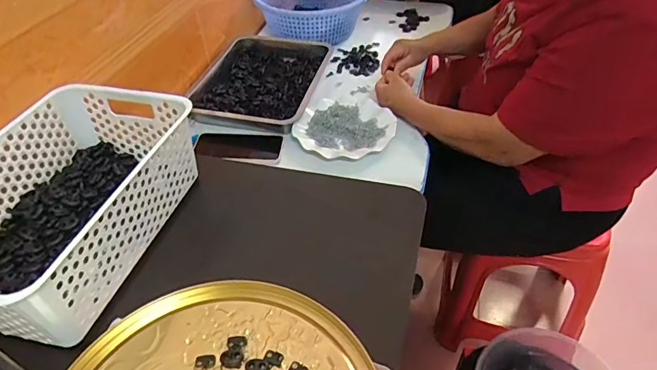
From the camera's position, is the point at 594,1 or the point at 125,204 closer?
the point at 125,204

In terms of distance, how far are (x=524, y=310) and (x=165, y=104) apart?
4.042 ft

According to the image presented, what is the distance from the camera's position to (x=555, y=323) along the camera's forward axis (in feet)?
4.51

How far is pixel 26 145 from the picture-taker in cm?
56.6

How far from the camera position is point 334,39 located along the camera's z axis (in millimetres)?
1141

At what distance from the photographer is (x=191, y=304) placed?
1.546ft

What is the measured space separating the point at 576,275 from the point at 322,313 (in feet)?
2.44

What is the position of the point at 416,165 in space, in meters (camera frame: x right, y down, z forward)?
(0.152, -0.033, 0.784)

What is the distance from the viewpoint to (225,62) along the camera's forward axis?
1.02 meters

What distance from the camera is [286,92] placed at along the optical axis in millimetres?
936

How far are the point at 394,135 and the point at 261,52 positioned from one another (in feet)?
1.38

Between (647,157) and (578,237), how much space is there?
199mm

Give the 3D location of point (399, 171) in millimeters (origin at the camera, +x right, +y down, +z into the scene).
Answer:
(122, -23, 773)

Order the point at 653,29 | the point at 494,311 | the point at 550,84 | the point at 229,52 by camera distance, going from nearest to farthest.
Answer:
the point at 653,29, the point at 550,84, the point at 229,52, the point at 494,311

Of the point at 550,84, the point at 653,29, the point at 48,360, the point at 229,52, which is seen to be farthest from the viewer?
the point at 229,52

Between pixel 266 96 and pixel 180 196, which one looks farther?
pixel 266 96

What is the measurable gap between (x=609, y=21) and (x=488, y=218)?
1.262ft

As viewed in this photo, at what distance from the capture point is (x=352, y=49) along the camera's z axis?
112.7 cm

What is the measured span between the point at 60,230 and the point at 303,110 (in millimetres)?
478

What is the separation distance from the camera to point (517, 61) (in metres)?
0.72

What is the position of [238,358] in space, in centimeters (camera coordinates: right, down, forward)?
(-8.5, 16.3, 42.6)

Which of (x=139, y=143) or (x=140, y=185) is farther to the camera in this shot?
(x=139, y=143)

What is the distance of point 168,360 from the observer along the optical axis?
1.406 ft
